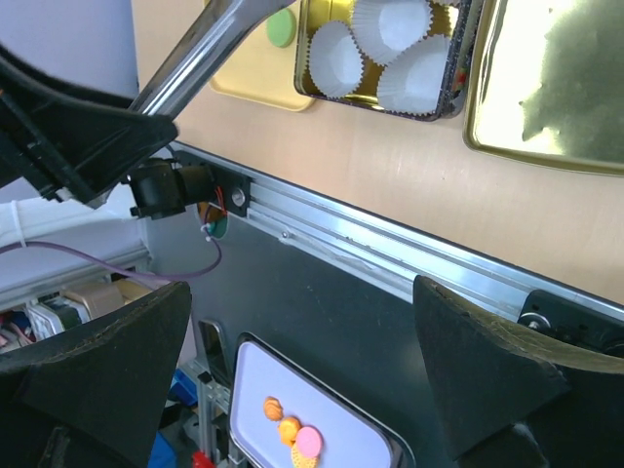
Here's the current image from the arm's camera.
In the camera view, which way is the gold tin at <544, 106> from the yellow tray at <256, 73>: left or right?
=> right
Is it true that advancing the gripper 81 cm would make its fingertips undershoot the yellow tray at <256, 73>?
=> no
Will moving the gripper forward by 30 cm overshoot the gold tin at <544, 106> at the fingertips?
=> yes
